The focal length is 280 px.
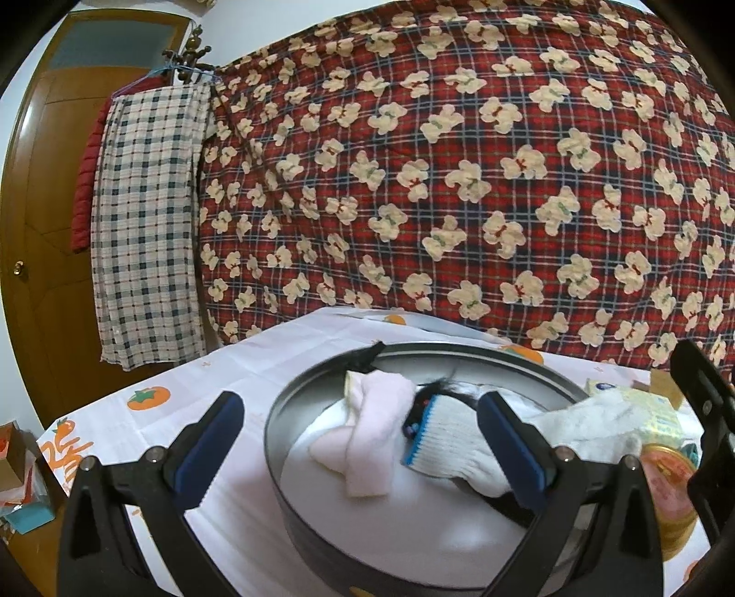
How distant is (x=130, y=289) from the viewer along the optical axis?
2.230 feet

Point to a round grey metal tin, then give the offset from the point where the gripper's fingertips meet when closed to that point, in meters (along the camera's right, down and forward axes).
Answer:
(294, 404), offset (-0.057, 0.045, 0.104)

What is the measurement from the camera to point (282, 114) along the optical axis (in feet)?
1.805

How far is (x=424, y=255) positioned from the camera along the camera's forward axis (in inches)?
18.99

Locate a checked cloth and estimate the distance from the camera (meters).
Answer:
[147,221], 0.664 meters

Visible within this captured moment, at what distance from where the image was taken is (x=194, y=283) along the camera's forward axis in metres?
0.797

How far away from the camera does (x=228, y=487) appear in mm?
177

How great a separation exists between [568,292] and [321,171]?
1.739 ft

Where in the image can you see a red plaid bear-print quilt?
[460,161]

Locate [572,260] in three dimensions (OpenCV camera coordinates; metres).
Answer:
(0.342, -0.087, 0.351)

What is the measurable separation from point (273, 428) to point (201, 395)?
17.7cm

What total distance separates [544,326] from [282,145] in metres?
0.683

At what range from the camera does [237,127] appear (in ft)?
2.051

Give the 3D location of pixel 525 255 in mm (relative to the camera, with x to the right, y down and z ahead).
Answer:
(270, -96, 391)

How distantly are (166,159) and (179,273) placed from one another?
388 mm

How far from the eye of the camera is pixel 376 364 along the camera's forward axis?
30.1cm

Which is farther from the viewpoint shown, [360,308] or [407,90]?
[360,308]

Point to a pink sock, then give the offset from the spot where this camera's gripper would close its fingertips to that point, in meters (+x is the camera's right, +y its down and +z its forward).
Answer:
(368, 436), offset (0.007, 0.058, 0.069)

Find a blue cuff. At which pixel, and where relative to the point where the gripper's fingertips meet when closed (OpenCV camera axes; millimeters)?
(455,436), offset (69, 54, 50)

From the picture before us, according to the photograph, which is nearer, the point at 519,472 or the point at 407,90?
the point at 519,472

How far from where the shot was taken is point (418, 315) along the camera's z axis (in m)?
0.543

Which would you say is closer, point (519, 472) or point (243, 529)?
point (519, 472)

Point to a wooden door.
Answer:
[37, 230]
